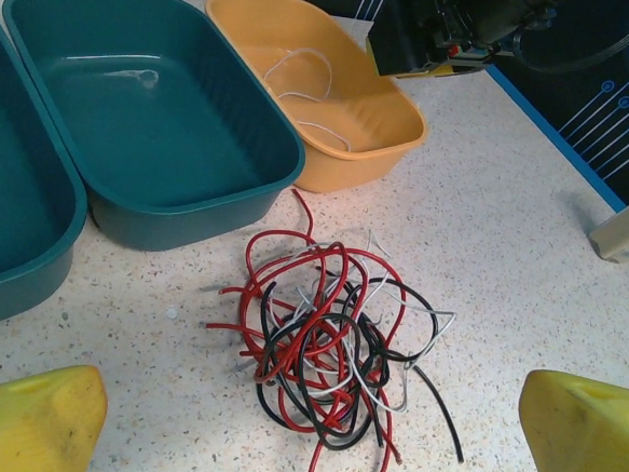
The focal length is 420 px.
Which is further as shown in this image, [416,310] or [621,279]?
[621,279]

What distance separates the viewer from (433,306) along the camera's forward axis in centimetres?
37.4

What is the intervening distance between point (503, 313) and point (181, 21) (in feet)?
1.359

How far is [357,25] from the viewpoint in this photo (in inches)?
26.19

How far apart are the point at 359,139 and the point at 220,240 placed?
0.719 ft

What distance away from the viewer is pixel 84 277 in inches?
10.69

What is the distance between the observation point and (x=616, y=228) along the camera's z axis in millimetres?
514

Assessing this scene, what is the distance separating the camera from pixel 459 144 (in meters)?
0.561

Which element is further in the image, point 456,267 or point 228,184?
point 456,267

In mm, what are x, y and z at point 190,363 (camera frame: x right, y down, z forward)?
(-79, 81, 266)

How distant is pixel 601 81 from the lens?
0.670m

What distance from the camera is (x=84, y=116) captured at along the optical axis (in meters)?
0.345

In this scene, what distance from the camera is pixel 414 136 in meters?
0.420

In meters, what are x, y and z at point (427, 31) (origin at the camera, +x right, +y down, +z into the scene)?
(0.082, -0.148, 0.305)

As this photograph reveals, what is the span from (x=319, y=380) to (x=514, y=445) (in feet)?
0.539

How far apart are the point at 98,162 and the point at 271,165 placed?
0.448 ft

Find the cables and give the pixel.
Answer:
(327,346)

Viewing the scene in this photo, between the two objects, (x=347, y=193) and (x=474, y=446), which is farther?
(x=347, y=193)
